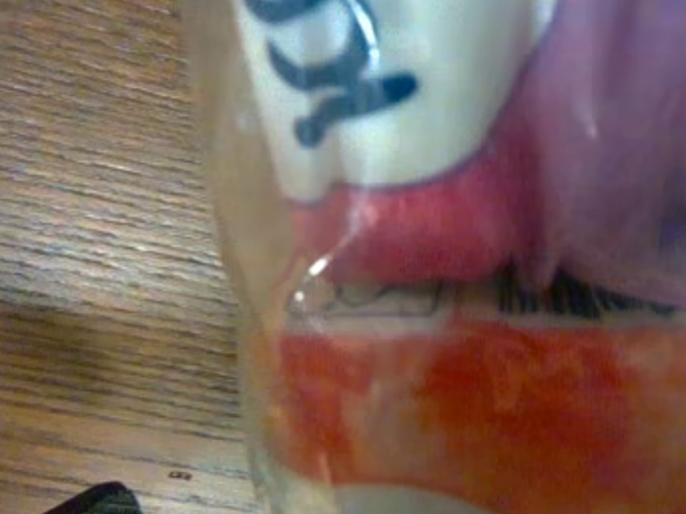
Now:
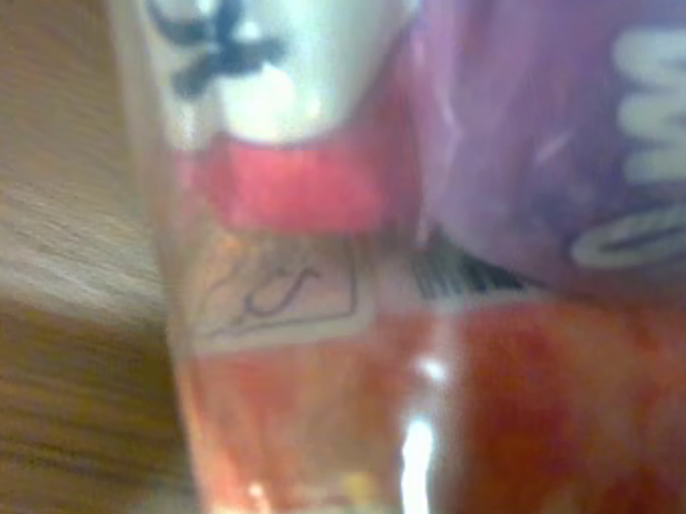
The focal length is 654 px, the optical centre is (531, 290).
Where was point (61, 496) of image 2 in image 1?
out of view
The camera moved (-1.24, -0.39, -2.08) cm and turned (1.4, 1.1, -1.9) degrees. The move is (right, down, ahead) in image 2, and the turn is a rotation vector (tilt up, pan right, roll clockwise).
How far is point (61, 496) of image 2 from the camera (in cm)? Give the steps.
Match in image 1: out of view, so can't triangulate
Depth ≈ 14.0 cm
